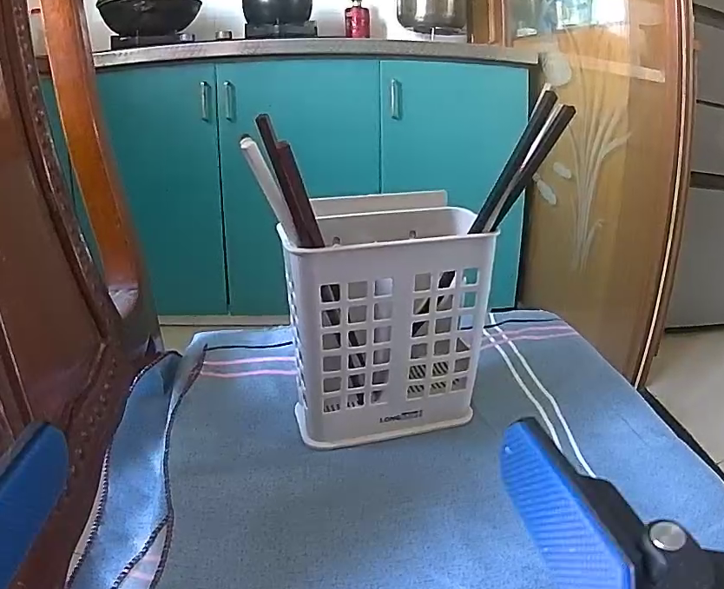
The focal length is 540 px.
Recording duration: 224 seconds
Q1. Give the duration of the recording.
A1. The recording lasts 224 seconds.

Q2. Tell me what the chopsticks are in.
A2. The chopsticks are in a white plastic basket with square holes.

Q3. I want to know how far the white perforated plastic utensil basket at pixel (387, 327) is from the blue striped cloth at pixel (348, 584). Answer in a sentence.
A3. Measured in 3D, the distance from the white perforated plastic utensil basket at pixel (387, 327) to the blue striped cloth at pixel (348, 584) is 15.9 centimeters.

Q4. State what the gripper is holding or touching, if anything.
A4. The gripper is open and isn't holding anything.

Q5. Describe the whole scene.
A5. A white plastic holder with chopsticks in it stands on a blue cloth with pink and white stripes. Behind it are teal kitchen cabinets with pots on the countertop, and a wooden cabinet with a plant design on its glass is to the right. Two blue gripper fingers show at the lower edges of the view.

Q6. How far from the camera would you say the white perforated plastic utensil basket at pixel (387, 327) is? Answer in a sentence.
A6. In this image, the depth of the white perforated plastic utensil basket at pixel (387, 327) is roughly 34.0 centimeters.

